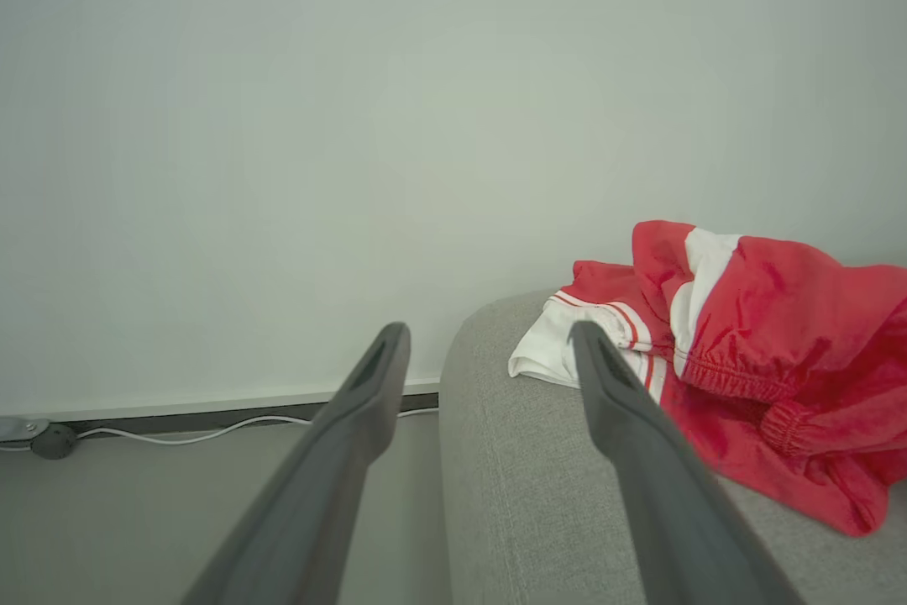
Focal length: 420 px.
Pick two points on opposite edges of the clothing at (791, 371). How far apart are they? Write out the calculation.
Actual size: about 13.2 cm
Edges: (756, 489), (826, 255)
Size in the image = sqrt((826 - 756)^2 + (489 - 255)^2) = 244 px
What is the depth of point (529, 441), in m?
0.271
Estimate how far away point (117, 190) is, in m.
0.466
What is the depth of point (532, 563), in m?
0.213
